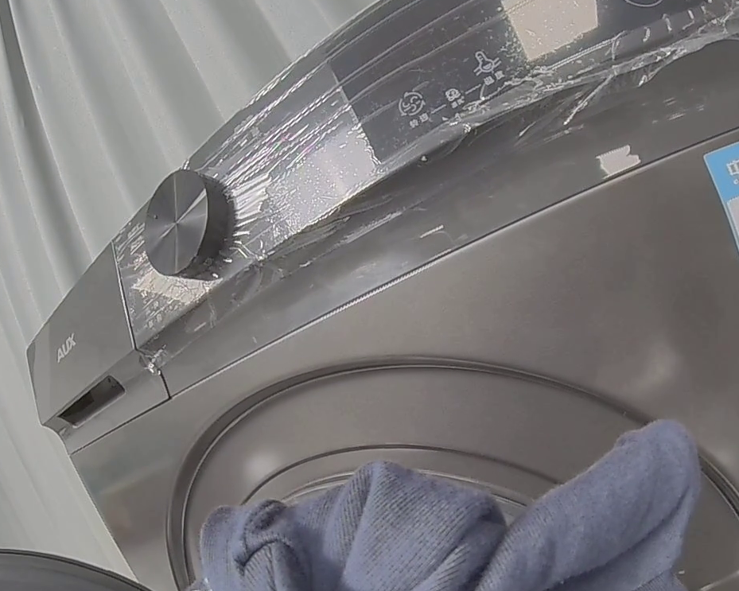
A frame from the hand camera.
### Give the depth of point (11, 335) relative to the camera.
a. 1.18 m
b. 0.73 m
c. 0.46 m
a.

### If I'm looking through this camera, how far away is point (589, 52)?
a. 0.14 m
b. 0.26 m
a.

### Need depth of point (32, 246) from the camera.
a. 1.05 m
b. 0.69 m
a.

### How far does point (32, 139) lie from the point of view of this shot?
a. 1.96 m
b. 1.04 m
b.

